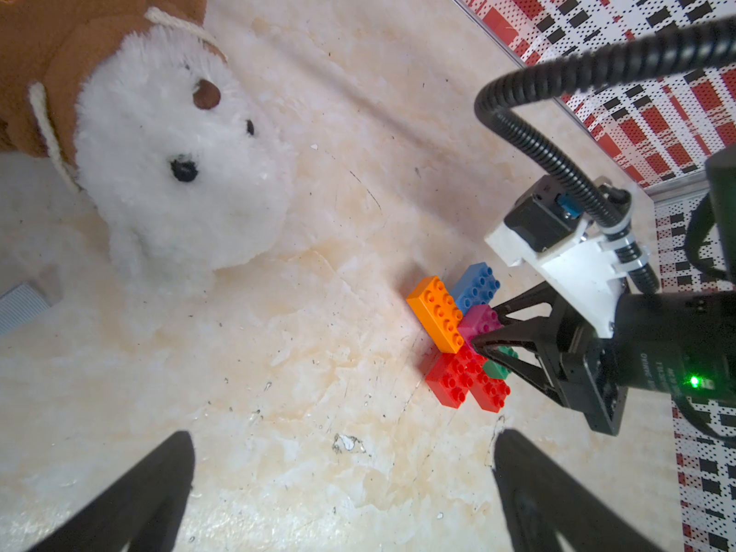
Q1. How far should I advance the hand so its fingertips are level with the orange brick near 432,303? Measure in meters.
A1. 0.179 m in the pointing direction.

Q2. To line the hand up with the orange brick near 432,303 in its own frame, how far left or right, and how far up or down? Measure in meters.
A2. You'd move 0.082 m right and 0.064 m down.

